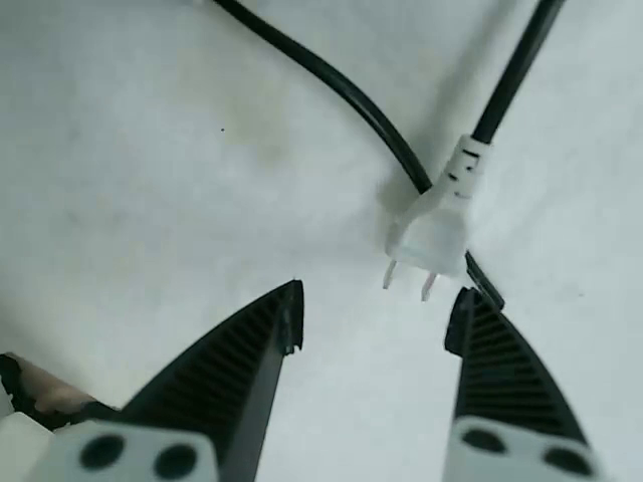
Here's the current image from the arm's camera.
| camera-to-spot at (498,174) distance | 138 mm |
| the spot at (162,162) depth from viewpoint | 146 mm |
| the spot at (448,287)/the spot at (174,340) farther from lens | the spot at (174,340) |
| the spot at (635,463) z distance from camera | 195 mm |
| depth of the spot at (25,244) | 168 mm |
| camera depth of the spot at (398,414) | 193 mm |
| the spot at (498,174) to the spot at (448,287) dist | 43 mm |
